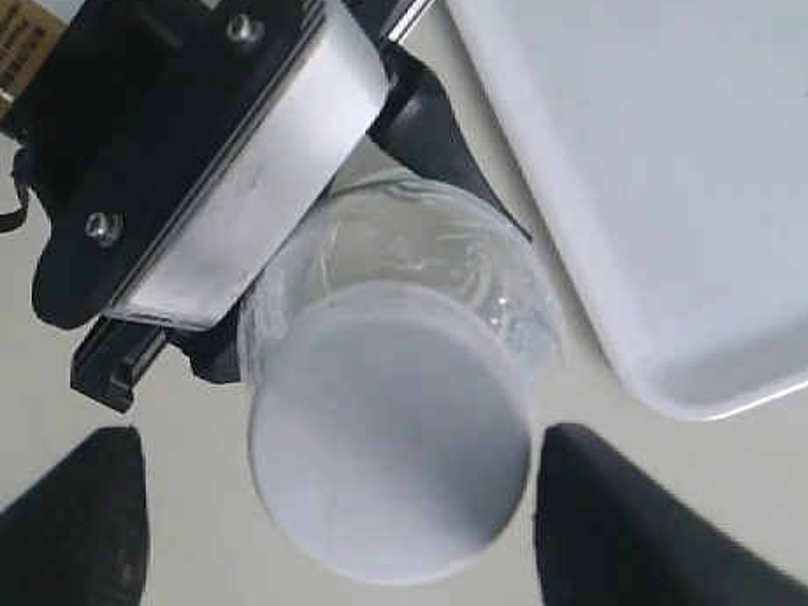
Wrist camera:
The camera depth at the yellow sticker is 196 millimeters.
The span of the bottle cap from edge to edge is 37 millimeters.
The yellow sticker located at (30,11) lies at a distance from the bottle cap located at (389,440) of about 136 millimeters.
